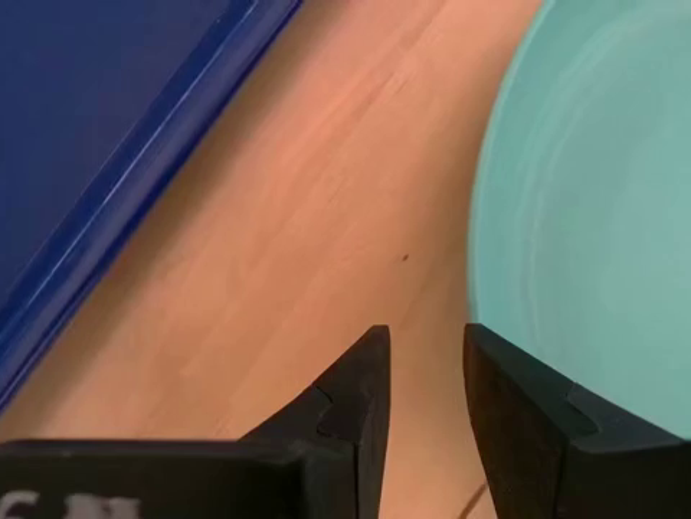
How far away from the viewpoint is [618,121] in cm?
15.5

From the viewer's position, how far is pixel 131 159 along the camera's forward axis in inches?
5.27

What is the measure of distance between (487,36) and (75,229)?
13.9 centimetres

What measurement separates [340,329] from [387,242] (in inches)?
1.20

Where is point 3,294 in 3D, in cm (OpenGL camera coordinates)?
(-9.1, -1.0, -13.0)

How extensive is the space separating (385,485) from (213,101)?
12.5cm

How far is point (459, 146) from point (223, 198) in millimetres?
76

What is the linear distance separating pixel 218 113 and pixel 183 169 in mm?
19

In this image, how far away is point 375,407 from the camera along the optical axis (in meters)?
0.07

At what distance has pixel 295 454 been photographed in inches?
1.40

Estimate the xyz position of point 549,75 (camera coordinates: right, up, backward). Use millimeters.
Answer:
(67, 60, -148)

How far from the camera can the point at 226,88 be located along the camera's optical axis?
0.448 feet

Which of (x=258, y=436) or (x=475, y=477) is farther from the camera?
(x=475, y=477)

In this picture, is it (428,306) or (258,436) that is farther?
(428,306)

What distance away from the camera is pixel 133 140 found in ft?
0.44

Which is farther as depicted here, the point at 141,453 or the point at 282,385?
the point at 282,385

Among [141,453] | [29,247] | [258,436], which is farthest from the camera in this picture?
[29,247]

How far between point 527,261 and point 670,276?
0.187 feet

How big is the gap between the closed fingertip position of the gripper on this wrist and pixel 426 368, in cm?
4.1

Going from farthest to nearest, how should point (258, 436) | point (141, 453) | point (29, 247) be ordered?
point (29, 247) > point (258, 436) > point (141, 453)

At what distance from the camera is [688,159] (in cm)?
16.0

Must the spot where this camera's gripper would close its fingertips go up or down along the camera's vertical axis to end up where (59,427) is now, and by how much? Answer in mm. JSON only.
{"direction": "down", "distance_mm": 25}

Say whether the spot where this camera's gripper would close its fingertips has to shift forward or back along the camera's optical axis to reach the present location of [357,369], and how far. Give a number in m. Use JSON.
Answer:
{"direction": "back", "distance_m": 0.029}

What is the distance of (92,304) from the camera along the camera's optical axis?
13.4 cm

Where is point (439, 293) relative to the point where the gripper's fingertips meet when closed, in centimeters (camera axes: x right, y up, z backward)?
(1.2, 1.0, -3.9)

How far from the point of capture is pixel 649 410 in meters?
0.15

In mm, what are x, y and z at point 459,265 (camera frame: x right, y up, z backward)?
(37, -2, -149)
